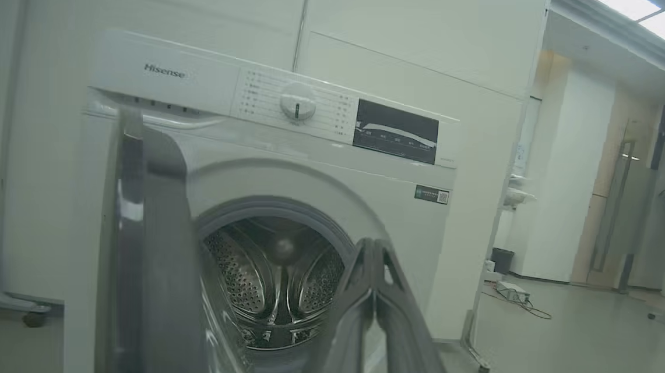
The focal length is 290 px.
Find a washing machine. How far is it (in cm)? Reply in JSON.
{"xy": [253, 165], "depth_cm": 43.6}
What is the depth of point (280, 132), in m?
0.44
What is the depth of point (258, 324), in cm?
48.5
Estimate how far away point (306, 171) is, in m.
0.45
